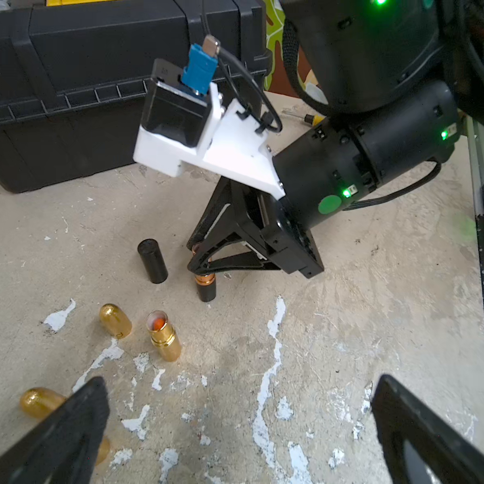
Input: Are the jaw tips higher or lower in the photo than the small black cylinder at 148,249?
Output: lower
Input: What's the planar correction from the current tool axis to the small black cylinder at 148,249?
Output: left: 0.091 meters, down: 0.039 meters
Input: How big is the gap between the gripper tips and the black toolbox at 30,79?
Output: 0.370 meters
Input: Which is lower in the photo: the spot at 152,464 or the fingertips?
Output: the spot at 152,464
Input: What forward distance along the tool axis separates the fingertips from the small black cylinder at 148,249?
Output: 0.165 meters
